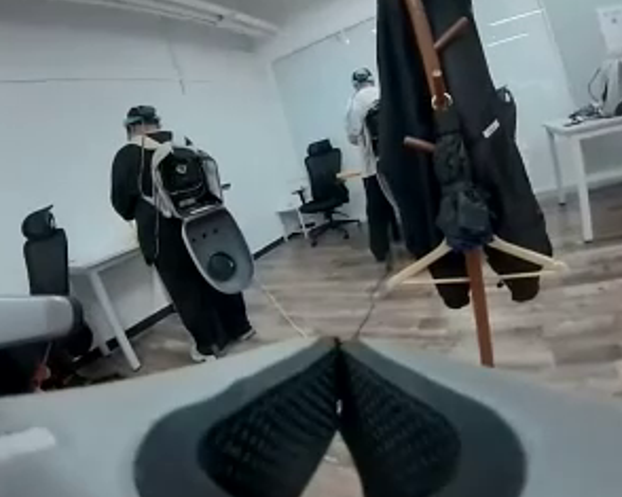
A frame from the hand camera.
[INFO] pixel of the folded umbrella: <466, 180>
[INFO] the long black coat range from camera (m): 0.60
